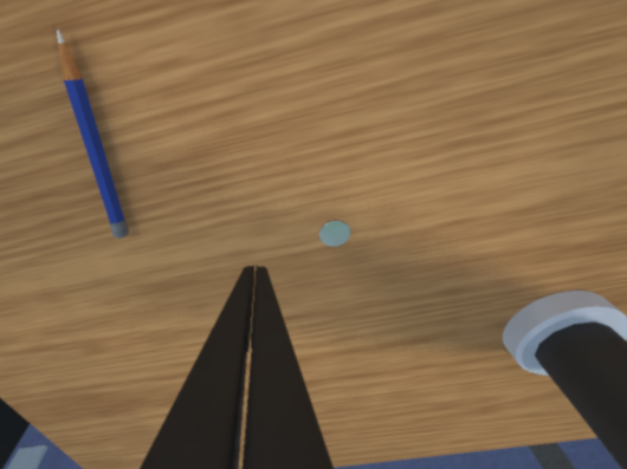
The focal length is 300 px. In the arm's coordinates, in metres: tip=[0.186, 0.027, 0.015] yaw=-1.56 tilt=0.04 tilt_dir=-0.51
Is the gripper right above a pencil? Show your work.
Pencil: pixel (91, 139)
Going straight down, the gripper lands at: (259, 205)
Offset right in the picture: about -0.099 m
Offset up in the picture: about 0.052 m
Picture right, in the arm's axes = (cos(yaw), sin(yaw)) = (cos(-1.56), sin(-1.56)) = (0.011, -1.000)
Picture up, in the arm's axes = (-sin(yaw), cos(yaw)) = (1.000, 0.011)
Move = offset right * picture right + offset up * picture up = -0.099 * (0.011, -1.000) + 0.052 * (1.000, 0.011) = (0.051, 0.100) m
New position = tip + move = (0.186, 0.027) + (0.051, 0.100) = (0.237, 0.127) m
Length of the move = sqrt(0.051^2 + 0.100^2) = 0.112 m
Lined up (within 0.02 m)? 0.112 >= 0.02, so no
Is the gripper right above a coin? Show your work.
Coin: pixel (334, 233)
Going straight down, the gripper lands at: (259, 205)
Offset right in the picture: about 0.055 m
Offset up in the picture: about -0.024 m
Picture right, in the arm's axes = (cos(yaw), sin(yaw)) = (cos(-1.56), sin(-1.56)) = (0.011, -1.000)
Picture up, in the arm's axes = (-sin(yaw), cos(yaw)) = (1.000, 0.011)
Move = offset right * picture right + offset up * picture up = 0.055 * (0.011, -1.000) + (-0.024) * (1.000, 0.011) = (-0.023, -0.055) m
New position = tip + move = (0.186, 0.027) + (-0.023, -0.055) = (0.163, -0.028) m
Length of the move = sqrt((-0.023)^2 + (-0.055)^2) = 0.060 m
Lined up (within 0.02 m)? 0.060 >= 0.02, so no
